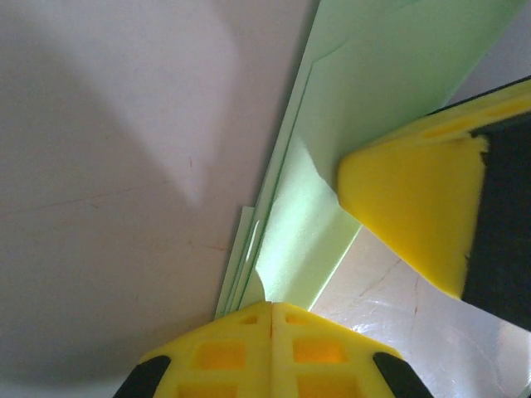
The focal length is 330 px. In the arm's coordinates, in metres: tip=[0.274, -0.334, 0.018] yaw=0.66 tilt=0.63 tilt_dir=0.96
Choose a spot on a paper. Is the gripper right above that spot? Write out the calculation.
Paper: pixel (384, 62)
Going straight down, the gripper lands at: (268, 317)
Error right in the image ≈ 0.042 m
Error up in the image ≈ 0.072 m
Image right, in the arm's axes = (cos(yaw), sin(yaw)) = (cos(0.66), sin(0.66)) = (0.790, 0.613)
Image up, in the arm's axes = (-sin(yaw), cos(yaw)) = (-0.613, 0.790)
Move = error right × image right + error up × image up = 0.042 × (0.790, 0.613) + 0.072 × (-0.613, 0.790) = (-0.011, 0.083) m
Goal = tip + move = (0.274, -0.334) + (-0.011, 0.083) = (0.263, -0.251) m
Length of the move = √((-0.011)² + 0.083²) = 0.084 m
Lined up (within 0.02 m)? 0.084 ≥ 0.02, so no
